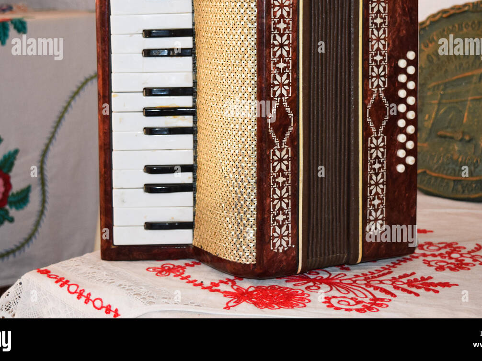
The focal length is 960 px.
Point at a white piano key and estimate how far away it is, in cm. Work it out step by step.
Location: (149, 63)
Edge pixels: (112, 62), (191, 64)
Apparent size = sqrt((191 - 112)^2 + (64 - 62)^2) = 79 px
Physical size ≈ 7.1 cm
Depth = focal length * physical size / apparent size = 960 * 7.1 / 79 = 86.3 cm
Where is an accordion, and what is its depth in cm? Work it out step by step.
Location: (258, 111)
Edge pixels: (98, 79), (415, 143)
Apparent size = sqrt((415 - 98)^2 + (143 - 79)^2) = 323 px
Physical size ≈ 28.4 cm
Depth = focal length * physical size / apparent size = 960 * 28.4 / 323 = 84.4 cm
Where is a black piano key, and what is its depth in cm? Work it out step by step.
Location: (166, 33)
Edge pixels: (142, 33), (193, 32)
Apparent size = sqrt((193 - 142)^2 + (33 - 32)^2) = 51 px
Physical size ≈ 4.6 cm
Depth = focal length * physical size / apparent size = 960 * 4.6 / 51 = 86.6 cm
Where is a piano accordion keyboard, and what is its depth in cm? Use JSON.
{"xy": [152, 108], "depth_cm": 86.7}
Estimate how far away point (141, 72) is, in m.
0.866
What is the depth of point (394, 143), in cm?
85.9
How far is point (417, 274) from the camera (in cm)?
84.1
